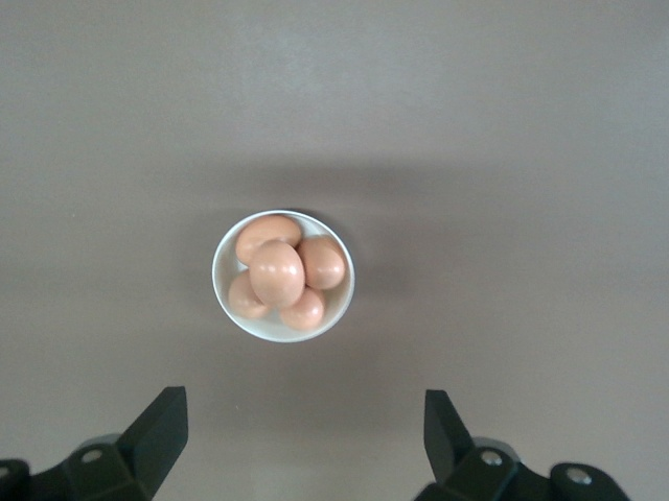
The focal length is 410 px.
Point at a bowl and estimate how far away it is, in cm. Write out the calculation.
Position in the image: (268, 328)
Edge pixels: (212, 276), (353, 276)
Apparent span = 353 - 212 = 141 px
Physical span ~ 12.1 cm
Depth = focal length * physical span / apparent span = 410 * 12.1 / 141 = 35.2 cm
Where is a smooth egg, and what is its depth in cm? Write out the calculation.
Position in the image: (275, 266)
Edge pixels: (273, 240), (279, 306)
Apparent span = sqrt((279 - 273)**2 + (306 - 240)**2) = 66 px
Physical span ~ 5.4 cm
Depth = focal length * physical span / apparent span = 410 * 5.4 / 66 = 33.5 cm
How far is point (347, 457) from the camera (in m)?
0.45
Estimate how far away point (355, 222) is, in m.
0.37
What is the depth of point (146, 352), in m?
0.41
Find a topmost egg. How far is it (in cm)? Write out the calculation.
Position in the image: (275, 227)
Edge pixels: (235, 248), (297, 224)
Apparent span = sqrt((297 - 235)**2 + (248 - 224)**2) = 66 px
Physical span ~ 5.5 cm
Depth = focal length * physical span / apparent span = 410 * 5.5 / 66 = 34.2 cm
